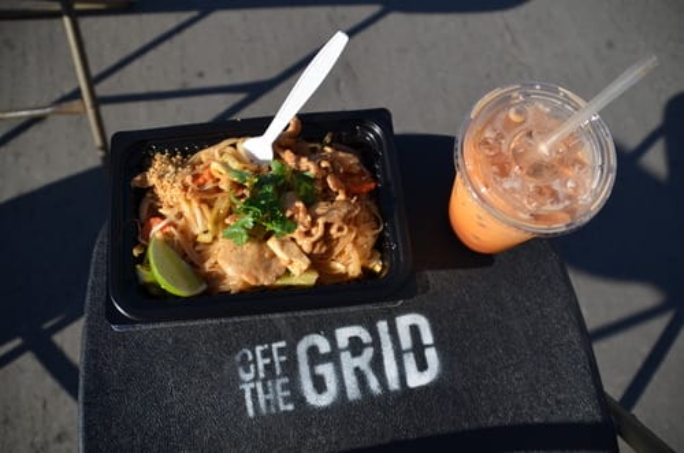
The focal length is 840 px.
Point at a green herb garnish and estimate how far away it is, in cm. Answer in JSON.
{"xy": [268, 201], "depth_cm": 55.2}
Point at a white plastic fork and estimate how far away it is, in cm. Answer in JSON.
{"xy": [297, 97], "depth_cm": 56.0}
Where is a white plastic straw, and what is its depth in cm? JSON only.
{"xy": [602, 99], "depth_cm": 51.0}
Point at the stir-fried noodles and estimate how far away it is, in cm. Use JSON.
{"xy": [264, 212], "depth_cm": 55.1}
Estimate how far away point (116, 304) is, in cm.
54.2
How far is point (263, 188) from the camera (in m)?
0.560
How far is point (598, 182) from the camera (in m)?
0.550
